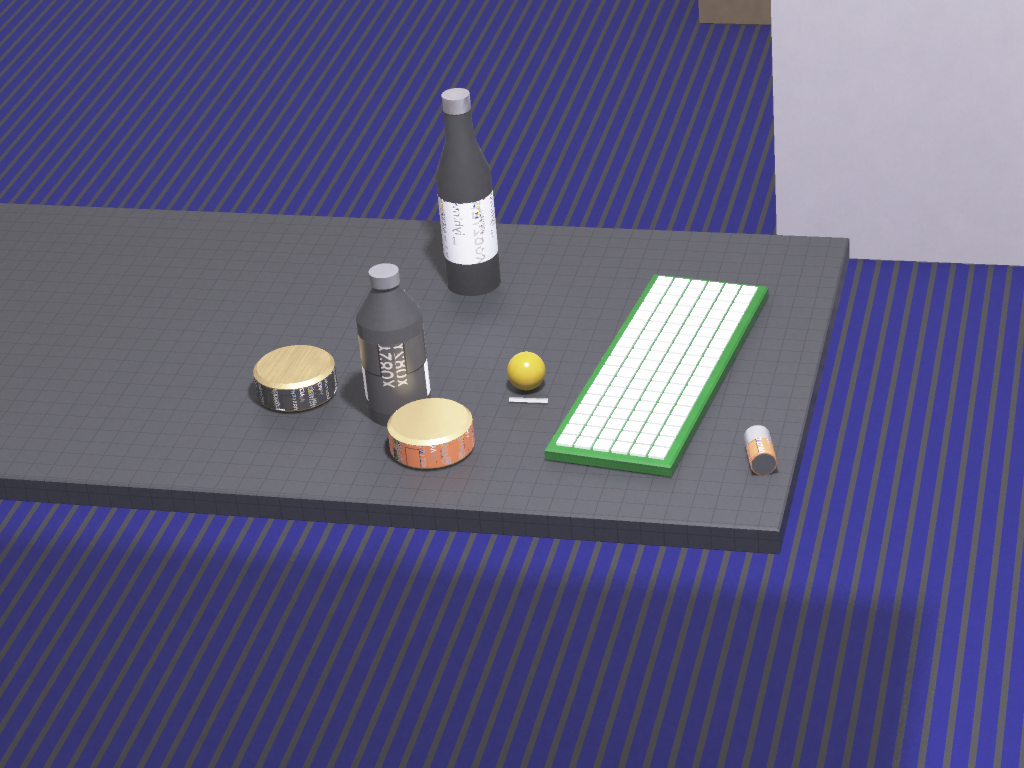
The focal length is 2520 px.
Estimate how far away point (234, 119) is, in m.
5.40
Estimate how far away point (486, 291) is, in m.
2.79
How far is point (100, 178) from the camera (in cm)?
521.1
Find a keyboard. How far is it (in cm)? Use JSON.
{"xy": [658, 376], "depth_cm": 257.9}
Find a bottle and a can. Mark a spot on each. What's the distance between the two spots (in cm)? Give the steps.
Bottle: pixel (466, 203), depth: about 272.3 cm
Can: pixel (295, 378), depth: about 259.6 cm
Difference across the image: about 25.7 cm
Depth difference = 272.3 - 259.6 = 12.7 cm
Total distance = sqrt(difference across the image^2 + depth difference^2) = sqrt(25.7^2 + 12.7^2) = 28.7 cm
